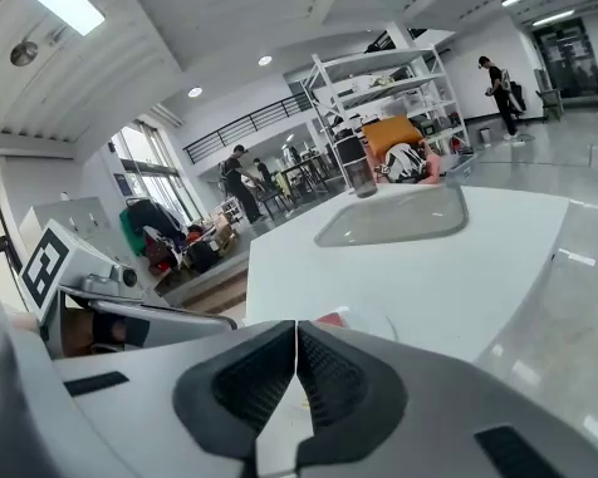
the spot at (x=348, y=208) distance from viewpoint:
0.64 m
the spot at (x=401, y=68) / the spot at (x=348, y=208) distance:
3.57 m
the spot at (x=359, y=95) ↔ the spot at (x=441, y=259) distance:
2.20 m
distance camera to the spot at (x=175, y=231):
2.98 m
